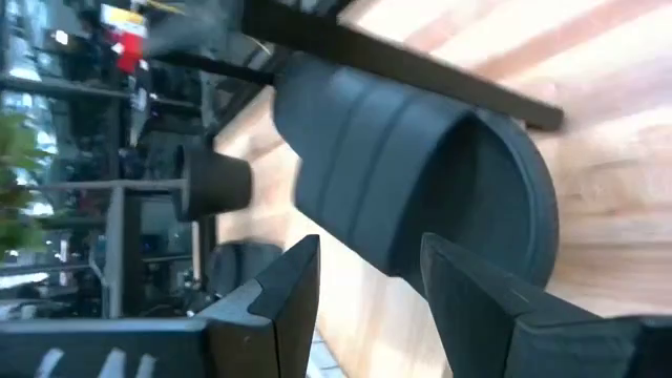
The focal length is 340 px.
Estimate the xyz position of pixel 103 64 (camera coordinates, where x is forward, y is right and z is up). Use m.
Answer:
(3.233, -2.297, 1.203)

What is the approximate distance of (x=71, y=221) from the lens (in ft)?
4.190

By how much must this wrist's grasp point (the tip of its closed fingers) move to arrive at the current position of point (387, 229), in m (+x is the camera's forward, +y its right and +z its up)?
(0.049, 0.011, 0.000)

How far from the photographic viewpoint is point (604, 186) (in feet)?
0.558

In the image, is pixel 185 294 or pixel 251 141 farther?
pixel 185 294

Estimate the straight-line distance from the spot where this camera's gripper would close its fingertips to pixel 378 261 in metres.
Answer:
0.056

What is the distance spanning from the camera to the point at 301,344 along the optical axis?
0.079 m

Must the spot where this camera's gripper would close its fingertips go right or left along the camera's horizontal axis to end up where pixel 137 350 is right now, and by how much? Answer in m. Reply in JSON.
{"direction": "left", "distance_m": 0.032}

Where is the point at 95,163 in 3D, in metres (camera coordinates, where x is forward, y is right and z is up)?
(3.316, -2.435, 0.261)

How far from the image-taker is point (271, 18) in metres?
0.083

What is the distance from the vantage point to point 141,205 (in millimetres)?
996

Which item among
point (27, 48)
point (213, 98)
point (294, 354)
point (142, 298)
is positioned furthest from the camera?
point (27, 48)

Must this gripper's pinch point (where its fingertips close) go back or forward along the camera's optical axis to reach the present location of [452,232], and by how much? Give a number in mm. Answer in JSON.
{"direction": "forward", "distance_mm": 56}

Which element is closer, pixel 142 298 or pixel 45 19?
pixel 142 298

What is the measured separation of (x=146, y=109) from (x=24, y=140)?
2050 mm

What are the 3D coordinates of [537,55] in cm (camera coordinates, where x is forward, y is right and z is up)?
(19.7, 11.4, 7.9)

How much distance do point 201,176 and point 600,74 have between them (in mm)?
446

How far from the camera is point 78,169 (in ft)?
10.746

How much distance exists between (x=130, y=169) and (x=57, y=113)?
776 mm

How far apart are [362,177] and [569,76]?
0.128m

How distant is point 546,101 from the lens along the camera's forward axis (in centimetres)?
19.3

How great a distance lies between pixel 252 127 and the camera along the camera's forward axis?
53.9 cm

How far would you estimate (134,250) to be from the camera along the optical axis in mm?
951

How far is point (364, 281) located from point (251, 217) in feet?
1.092

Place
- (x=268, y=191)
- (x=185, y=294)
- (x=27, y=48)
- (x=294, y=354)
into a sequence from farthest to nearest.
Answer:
(x=27, y=48)
(x=185, y=294)
(x=268, y=191)
(x=294, y=354)

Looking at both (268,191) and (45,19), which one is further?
(45,19)

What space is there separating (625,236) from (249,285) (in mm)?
181
